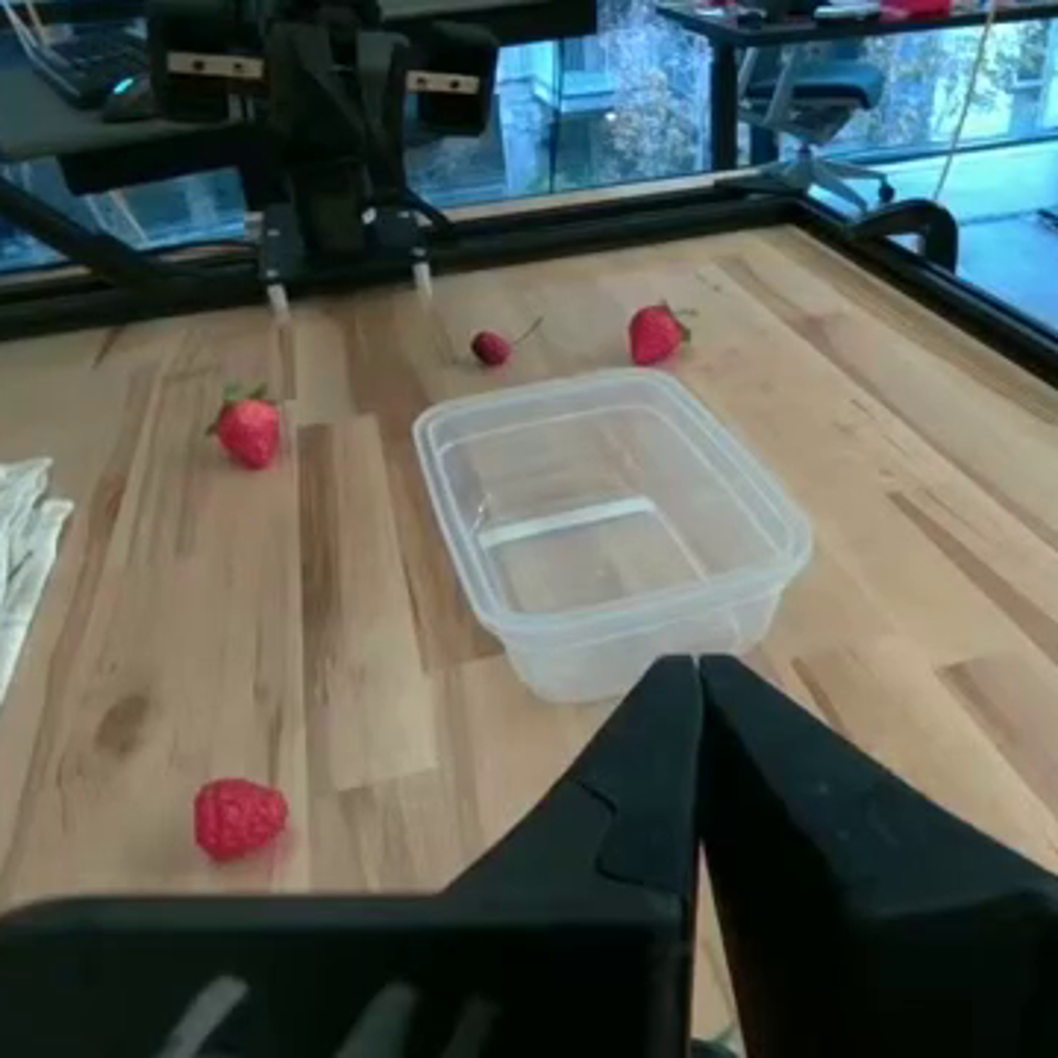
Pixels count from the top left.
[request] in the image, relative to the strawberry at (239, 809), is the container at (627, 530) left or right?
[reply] right
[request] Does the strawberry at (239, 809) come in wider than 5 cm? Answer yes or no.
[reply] no
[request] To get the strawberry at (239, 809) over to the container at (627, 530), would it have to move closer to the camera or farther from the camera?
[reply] farther
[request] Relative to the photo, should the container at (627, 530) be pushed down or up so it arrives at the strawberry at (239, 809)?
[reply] down
